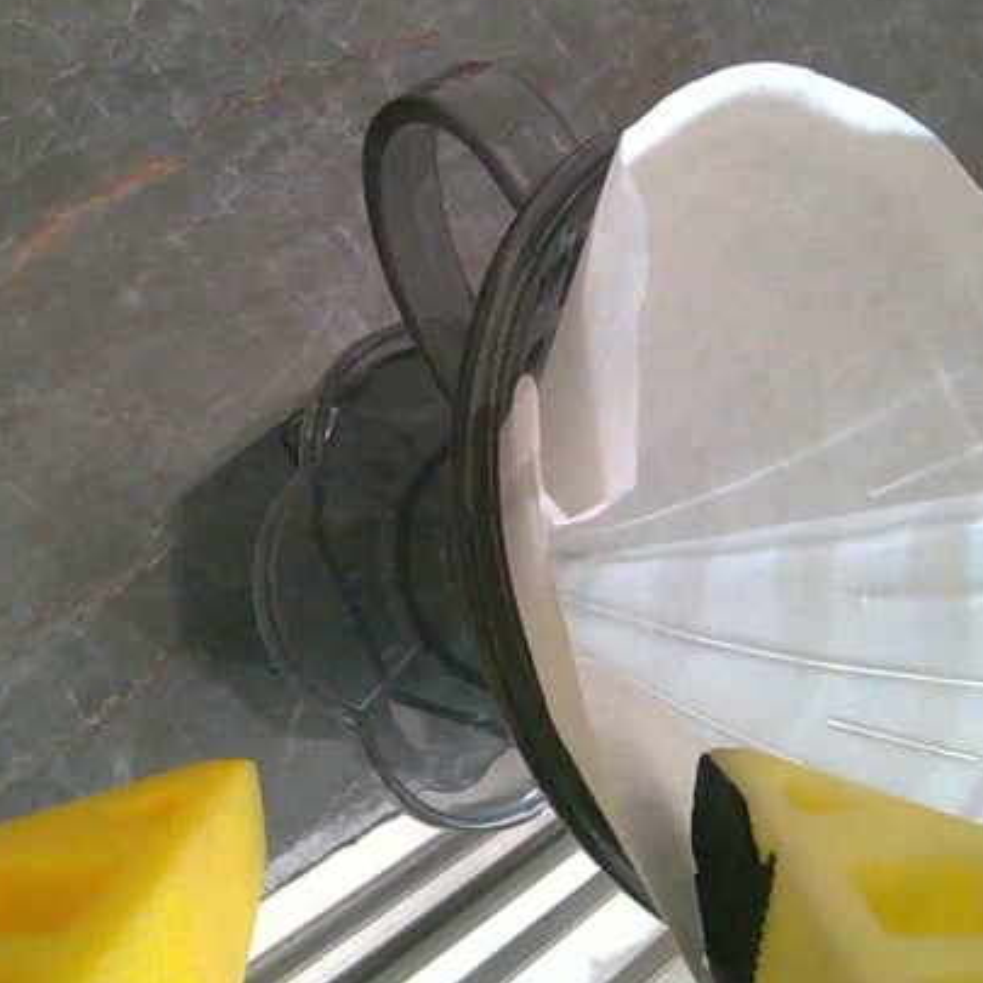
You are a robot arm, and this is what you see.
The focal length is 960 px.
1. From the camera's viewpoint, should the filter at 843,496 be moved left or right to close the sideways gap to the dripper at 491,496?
left
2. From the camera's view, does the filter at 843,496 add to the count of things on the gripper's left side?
no
